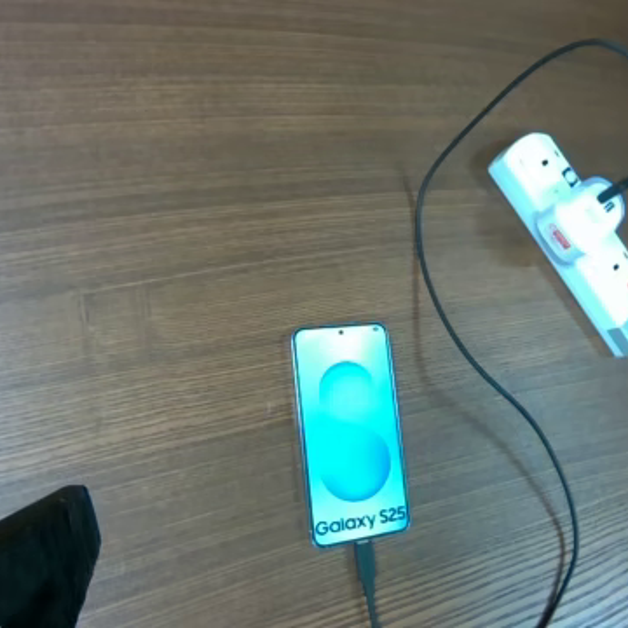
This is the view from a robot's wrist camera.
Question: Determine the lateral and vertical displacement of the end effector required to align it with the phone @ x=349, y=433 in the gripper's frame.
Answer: Left 0.018 meters and down 0.171 meters.

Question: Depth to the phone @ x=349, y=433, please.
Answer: About 0.388 meters.

